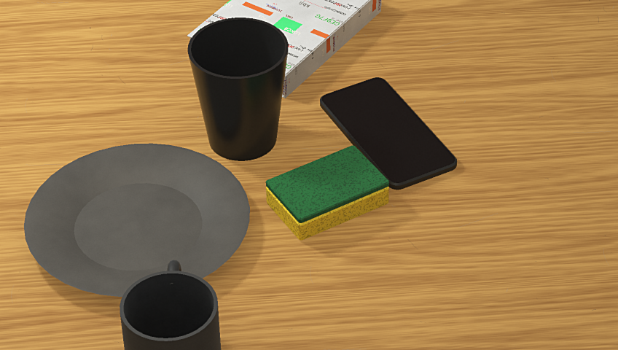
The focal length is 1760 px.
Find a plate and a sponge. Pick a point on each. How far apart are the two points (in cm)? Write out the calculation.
Plate: pixel (135, 216), depth ≈ 157.1 cm
Sponge: pixel (327, 192), depth ≈ 155.7 cm
Gap in the image plane ≈ 17.2 cm
Depth gap = 157.1 − 155.7 = 1.4 cm
Distance = √(gap in the image plane² + depth gap²) = √(17.2² + 1.4²) = 17.3 cm
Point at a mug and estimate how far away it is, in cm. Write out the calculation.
Pixel: (170, 312)
Opposite edges: (119, 304), (217, 304)
Apparent size = 217 − 119 = 98 px
True size ≈ 7.7 cm
Depth = focal length × true size ÷ apparent size = 1760 × 7.7 ÷ 98 = 138.3 cm
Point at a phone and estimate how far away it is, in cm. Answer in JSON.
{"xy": [388, 133], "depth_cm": 164.7}
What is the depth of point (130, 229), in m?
1.56
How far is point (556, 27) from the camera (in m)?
1.78
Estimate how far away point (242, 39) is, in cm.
162.9
